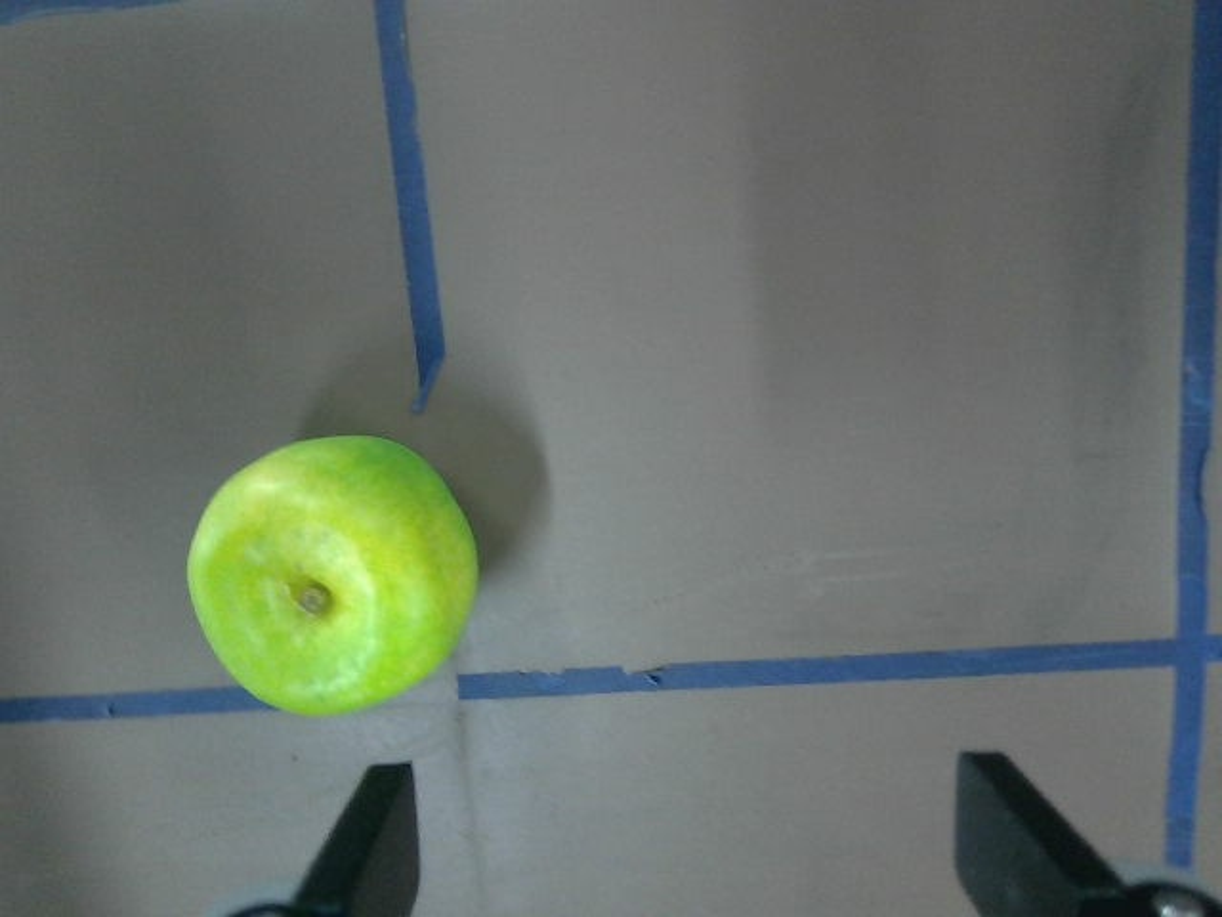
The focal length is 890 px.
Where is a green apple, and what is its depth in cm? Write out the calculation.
Pixel: (333, 568)
Opposite edges: (210, 645), (454, 502)
Size in the image = √((454 − 210)² + (645 − 502)²) = 283 px
Physical size ≈ 7.9 cm
Distance = focal length × physical size / size in the image = 890 × 7.9 / 283 = 24.8 cm
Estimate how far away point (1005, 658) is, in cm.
30.0
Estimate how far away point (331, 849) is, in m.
0.118
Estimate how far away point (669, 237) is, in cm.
27.9
